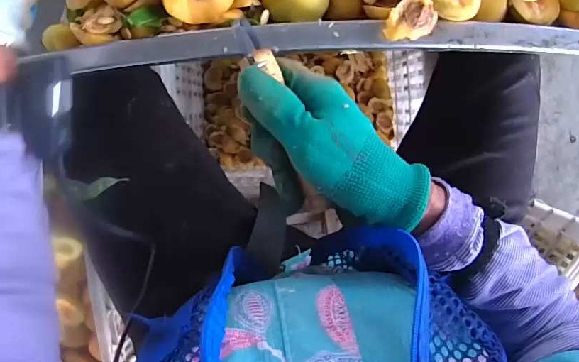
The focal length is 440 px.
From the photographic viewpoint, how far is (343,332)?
0.251 m

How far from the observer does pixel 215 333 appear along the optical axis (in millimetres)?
215

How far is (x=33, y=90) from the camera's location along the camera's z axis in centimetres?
24.5

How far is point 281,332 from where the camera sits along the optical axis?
0.251m

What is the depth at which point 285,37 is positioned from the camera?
0.315 m

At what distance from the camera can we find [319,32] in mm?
315

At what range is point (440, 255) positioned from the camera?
0.894 feet

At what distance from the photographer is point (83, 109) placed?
35.4 centimetres
